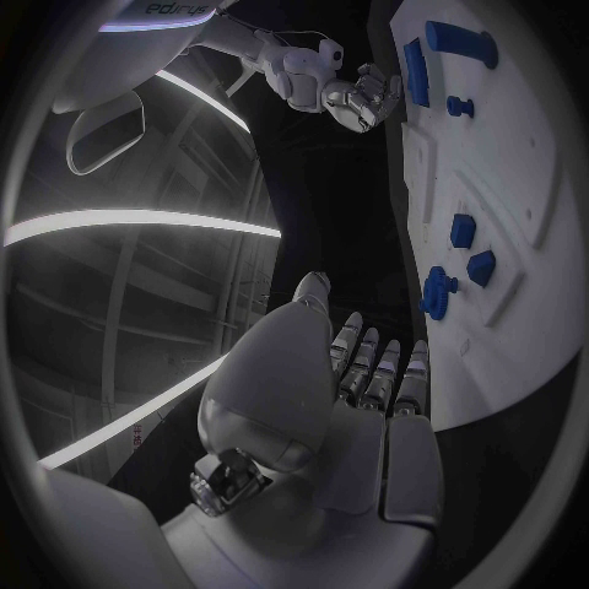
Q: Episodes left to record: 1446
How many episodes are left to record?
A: There are 1446 episodes left to record.
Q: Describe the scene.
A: A fisheye view shows a pale robotic hand with metallic fingers in the foreground and another robot arm near the top. To the right is a white surface holding several blue objects, including a gear and a cylinder. Bright strip lights run across a dark ceiling on the left.
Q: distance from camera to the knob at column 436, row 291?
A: 6.7 inches
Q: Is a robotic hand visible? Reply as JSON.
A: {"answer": true}
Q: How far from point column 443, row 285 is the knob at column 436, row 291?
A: 0.5 inches
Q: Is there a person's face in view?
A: No, there isn't.
